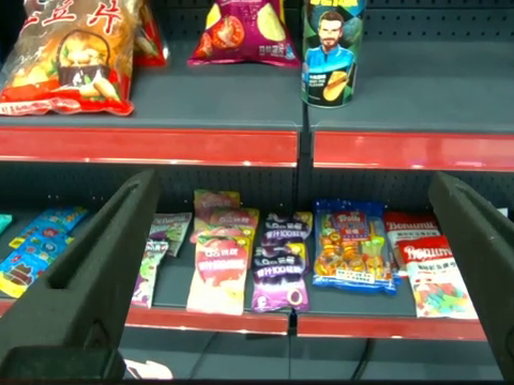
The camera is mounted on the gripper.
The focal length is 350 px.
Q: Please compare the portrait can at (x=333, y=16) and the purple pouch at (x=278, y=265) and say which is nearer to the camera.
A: the portrait can
